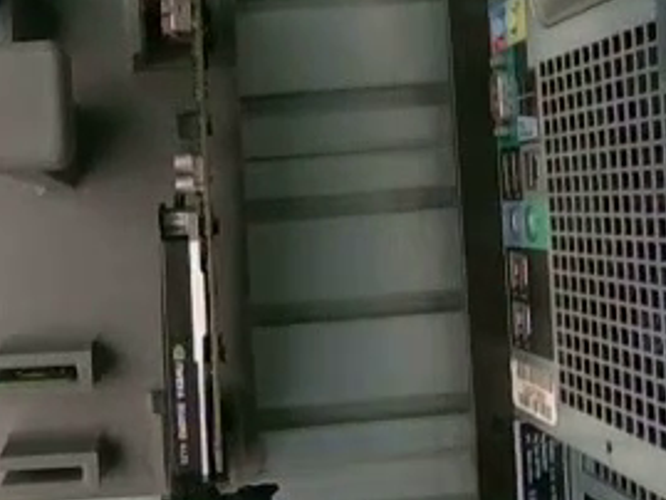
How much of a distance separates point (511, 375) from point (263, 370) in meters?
0.091

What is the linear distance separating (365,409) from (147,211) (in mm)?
112

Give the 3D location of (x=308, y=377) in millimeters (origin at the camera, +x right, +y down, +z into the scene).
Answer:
(-10, 49, 377)

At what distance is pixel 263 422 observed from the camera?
37.6cm

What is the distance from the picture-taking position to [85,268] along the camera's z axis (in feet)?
1.169

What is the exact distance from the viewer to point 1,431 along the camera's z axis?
353mm

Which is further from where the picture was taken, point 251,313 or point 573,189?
point 251,313

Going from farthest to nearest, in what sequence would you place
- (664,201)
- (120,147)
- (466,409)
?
(466,409) > (120,147) > (664,201)

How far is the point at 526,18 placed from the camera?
336 mm

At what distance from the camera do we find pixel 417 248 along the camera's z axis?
38.2 centimetres

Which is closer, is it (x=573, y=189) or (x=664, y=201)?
(x=664, y=201)

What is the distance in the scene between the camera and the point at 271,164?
0.372 metres

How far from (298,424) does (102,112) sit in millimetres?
140

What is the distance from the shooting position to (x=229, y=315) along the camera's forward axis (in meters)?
0.365

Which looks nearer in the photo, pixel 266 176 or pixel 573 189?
pixel 573 189

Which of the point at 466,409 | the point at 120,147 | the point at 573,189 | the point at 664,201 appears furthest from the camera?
the point at 466,409

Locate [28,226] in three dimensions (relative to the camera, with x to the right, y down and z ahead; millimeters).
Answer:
(-113, -9, 352)

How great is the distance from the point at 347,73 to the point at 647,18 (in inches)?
5.39

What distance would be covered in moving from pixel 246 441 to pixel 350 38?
0.157m

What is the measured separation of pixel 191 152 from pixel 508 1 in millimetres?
130

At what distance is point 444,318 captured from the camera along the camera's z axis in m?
0.385

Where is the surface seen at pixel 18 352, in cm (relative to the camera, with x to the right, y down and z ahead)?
(-11.1, 3.7, 33.4)

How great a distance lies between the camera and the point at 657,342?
27.3cm
